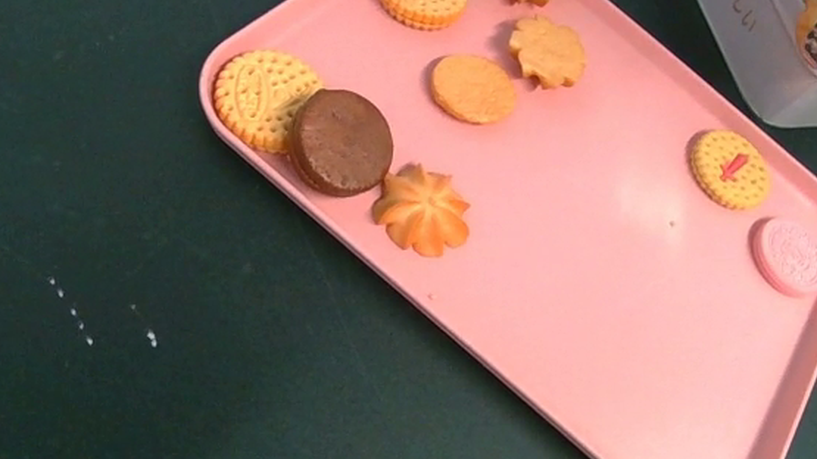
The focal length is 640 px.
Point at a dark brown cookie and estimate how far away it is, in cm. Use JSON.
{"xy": [340, 144], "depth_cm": 26.1}
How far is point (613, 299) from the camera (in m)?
0.300
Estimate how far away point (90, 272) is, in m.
0.236
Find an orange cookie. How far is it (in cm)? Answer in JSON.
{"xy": [471, 84], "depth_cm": 31.5}
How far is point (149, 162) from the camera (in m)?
0.259
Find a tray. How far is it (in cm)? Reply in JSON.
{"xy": [601, 294], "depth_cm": 29.9}
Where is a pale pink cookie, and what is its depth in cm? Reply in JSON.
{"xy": [792, 261], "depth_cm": 33.6}
